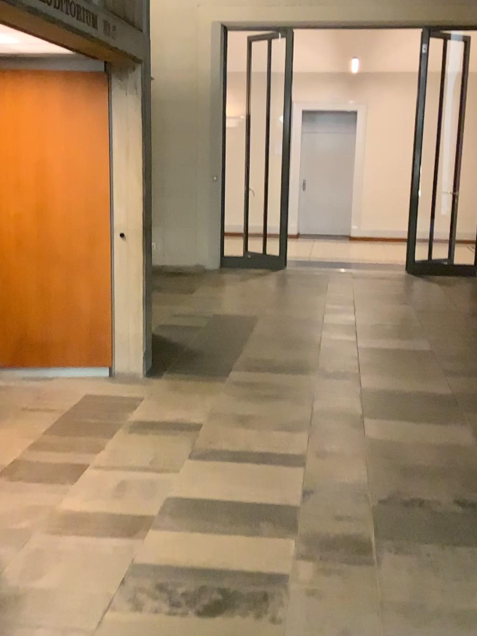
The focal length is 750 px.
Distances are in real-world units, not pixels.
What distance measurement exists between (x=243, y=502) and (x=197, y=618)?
0.86 meters

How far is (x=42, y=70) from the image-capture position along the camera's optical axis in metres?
4.57

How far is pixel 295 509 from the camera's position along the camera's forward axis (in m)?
3.30

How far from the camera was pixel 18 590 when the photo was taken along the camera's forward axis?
2687mm

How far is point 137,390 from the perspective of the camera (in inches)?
193

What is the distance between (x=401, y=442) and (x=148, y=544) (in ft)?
5.39

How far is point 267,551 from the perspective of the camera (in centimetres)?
296

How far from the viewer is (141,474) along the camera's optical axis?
12.0 ft

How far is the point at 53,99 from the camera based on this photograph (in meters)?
4.77

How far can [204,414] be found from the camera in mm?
4451

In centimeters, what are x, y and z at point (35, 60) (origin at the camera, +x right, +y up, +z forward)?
(-120, 153, 438)

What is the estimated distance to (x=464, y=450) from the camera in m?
3.98

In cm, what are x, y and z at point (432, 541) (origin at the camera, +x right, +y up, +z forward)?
(79, -90, 305)

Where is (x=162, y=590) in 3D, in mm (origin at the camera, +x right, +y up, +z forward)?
(-267, -959, 2692)

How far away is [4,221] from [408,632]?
11.8 feet

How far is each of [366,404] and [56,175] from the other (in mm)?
2466
